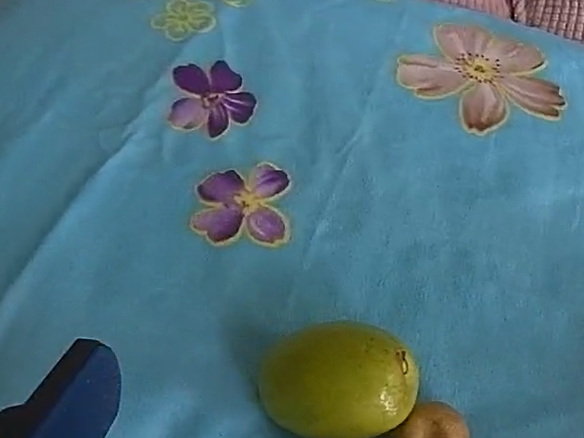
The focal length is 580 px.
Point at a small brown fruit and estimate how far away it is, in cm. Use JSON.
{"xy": [433, 436], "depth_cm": 16.6}
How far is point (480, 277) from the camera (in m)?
0.220
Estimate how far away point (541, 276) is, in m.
0.222
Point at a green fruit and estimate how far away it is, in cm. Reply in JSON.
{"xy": [333, 381], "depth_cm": 16.2}
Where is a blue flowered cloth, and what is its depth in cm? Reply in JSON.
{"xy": [169, 161], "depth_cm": 24.1}
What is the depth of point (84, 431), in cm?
9.0
